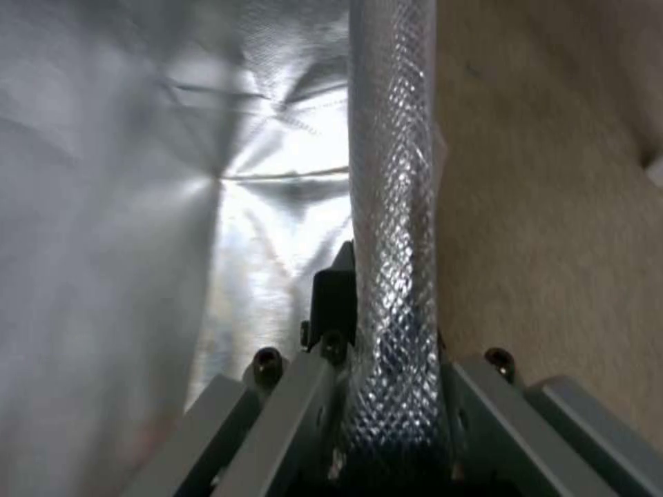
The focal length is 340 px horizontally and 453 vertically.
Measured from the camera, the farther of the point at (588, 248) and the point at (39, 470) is the point at (588, 248).
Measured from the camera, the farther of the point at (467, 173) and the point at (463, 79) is the point at (463, 79).
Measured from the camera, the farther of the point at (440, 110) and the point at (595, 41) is the point at (595, 41).
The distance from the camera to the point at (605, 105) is 53.2 cm.
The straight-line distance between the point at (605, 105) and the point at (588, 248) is 22.6 cm.
